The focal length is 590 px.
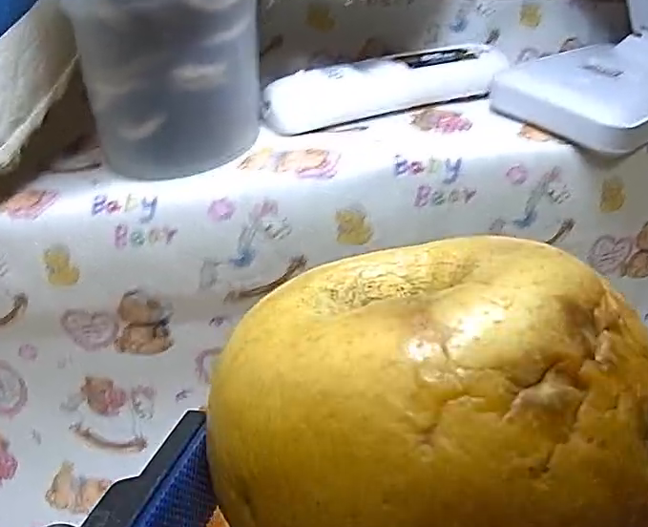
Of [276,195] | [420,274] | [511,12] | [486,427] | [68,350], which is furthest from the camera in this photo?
[511,12]

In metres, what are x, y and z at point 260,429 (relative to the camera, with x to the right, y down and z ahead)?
(-0.010, 0.024, 0.084)

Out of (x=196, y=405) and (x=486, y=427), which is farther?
(x=196, y=405)

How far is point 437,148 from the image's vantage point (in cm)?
25.4

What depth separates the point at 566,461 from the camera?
0.227ft

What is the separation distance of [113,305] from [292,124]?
0.118 m

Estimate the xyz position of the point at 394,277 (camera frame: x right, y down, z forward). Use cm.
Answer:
(1.1, 0.2, 9.3)

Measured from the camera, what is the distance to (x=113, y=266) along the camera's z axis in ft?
0.807

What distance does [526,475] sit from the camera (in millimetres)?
69

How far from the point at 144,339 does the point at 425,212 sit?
0.471ft

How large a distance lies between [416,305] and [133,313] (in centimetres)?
20.4

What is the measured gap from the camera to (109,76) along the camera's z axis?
22.5 centimetres

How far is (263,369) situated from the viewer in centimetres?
8.7

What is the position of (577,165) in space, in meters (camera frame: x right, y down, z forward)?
(0.119, -0.047, 0.257)

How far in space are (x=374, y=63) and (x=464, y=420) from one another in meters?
0.255

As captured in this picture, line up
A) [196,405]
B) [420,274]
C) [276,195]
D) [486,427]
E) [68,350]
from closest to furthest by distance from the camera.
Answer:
[486,427] → [420,274] → [276,195] → [68,350] → [196,405]

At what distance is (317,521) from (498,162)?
21.1cm

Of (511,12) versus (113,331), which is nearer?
(113,331)

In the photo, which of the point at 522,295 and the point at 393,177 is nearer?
the point at 522,295

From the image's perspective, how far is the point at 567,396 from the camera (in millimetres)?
72

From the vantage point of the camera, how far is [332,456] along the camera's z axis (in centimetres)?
7.6

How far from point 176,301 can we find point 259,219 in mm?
55

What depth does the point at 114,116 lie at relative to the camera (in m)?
0.238
